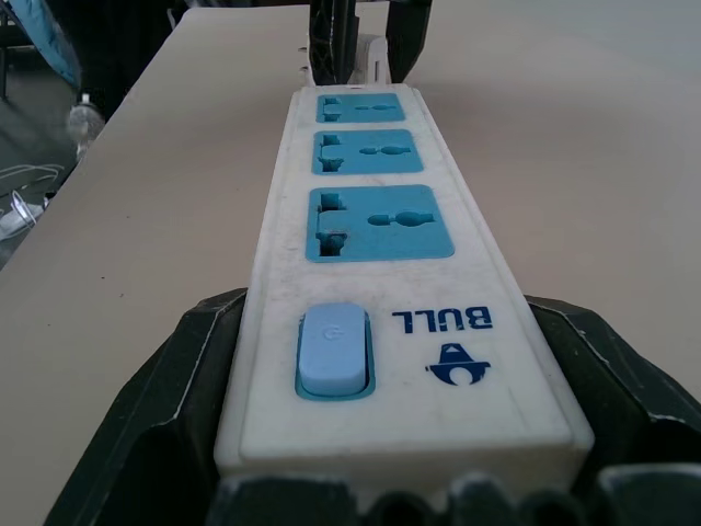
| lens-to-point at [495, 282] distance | 0.083 m. |
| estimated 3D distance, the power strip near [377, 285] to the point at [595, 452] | 0.043 m. |
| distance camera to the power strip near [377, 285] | 0.083 m. |
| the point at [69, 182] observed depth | 0.210 m. |
